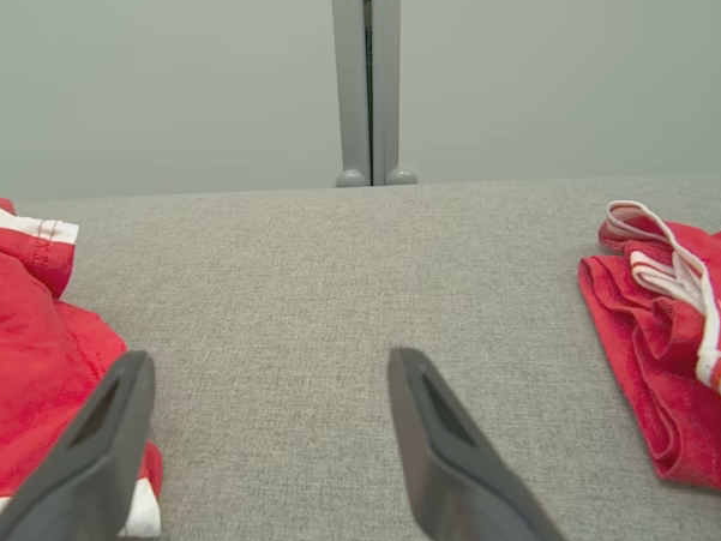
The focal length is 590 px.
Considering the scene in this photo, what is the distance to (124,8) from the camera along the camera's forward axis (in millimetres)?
730

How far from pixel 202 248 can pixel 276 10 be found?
0.467 meters

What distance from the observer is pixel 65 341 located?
23.2 centimetres

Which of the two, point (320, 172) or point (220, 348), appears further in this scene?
point (320, 172)

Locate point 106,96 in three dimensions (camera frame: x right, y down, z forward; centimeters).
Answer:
(-34.7, -24.2, 78.5)

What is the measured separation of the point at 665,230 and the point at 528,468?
13.8 centimetres

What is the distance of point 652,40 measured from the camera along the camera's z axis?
732 mm

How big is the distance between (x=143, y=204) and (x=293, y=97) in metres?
0.372

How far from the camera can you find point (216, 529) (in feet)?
0.660

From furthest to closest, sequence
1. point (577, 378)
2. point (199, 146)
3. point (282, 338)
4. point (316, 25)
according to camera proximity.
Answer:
point (199, 146) → point (316, 25) → point (282, 338) → point (577, 378)

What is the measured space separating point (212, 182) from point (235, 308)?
57.1 centimetres

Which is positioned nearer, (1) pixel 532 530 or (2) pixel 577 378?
(1) pixel 532 530

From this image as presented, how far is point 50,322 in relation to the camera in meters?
0.231

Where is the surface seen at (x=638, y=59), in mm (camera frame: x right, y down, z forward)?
(305, -234, 742)

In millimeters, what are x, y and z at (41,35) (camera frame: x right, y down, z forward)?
(-420, -316, 745)

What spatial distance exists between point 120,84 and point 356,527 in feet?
2.433

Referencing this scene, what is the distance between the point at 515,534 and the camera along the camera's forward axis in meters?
0.075

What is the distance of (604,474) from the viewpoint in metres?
0.223

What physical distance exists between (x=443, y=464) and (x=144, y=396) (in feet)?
0.158

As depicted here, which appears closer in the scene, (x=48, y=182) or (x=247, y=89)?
(x=247, y=89)

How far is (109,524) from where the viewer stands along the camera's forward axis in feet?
0.248

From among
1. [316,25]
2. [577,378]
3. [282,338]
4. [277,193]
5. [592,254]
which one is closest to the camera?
[577,378]

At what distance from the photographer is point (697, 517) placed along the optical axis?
0.209 meters
